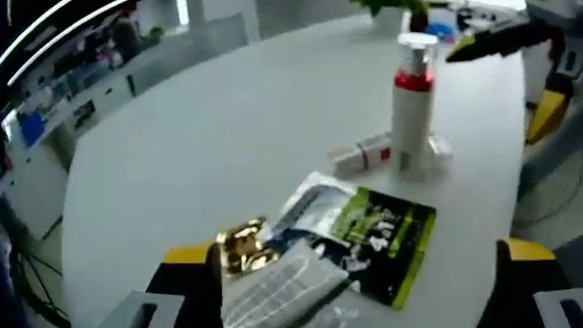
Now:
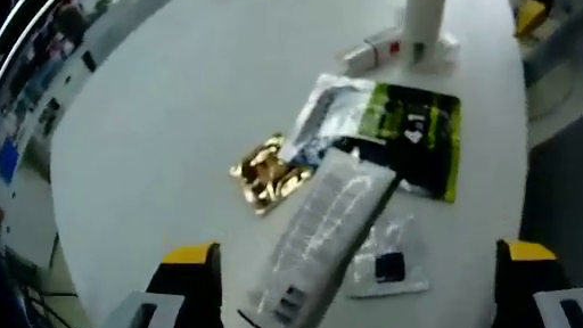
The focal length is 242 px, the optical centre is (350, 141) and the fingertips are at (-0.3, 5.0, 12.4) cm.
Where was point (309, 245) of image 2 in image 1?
[254, 315]
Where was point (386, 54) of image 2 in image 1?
[376, 159]
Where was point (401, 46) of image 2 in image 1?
[391, 153]
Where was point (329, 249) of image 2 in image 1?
[270, 323]
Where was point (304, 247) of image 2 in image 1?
[250, 315]
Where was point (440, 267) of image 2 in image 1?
out of view
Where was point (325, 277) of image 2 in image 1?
out of view
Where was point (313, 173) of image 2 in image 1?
[279, 258]
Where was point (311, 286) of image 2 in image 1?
out of view
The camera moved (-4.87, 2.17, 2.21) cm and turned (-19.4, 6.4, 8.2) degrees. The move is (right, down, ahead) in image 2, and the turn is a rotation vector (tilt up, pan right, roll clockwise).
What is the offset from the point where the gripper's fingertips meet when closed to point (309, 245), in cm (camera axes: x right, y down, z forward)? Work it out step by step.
Same point in image 1: (254, 315)
Lens distortion: too large to triangulate
Depth by eye ~ 15.0 cm
Right of the camera ~ -2.7 cm
Down from the camera ~ 6.9 cm
Offset = (right, down, depth) - fingertips = (-2.7, 6.9, 15.0) - (-0.3, 5.0, 12.4) = (-2.4, 1.9, 2.6) cm
Between the fingers? no
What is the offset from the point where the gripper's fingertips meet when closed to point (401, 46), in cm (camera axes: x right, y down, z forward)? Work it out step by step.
Same point in image 1: (391, 153)
Lens distortion: too large to triangulate
Depth by eye ~ 27.4 cm
Right of the camera ~ 6.2 cm
Down from the camera ~ -11.7 cm
Offset = (right, down, depth) - fingertips = (6.2, -11.7, 27.4) - (-0.3, 5.0, 12.4) = (6.5, -16.7, 15.0) cm
Between the fingers? no
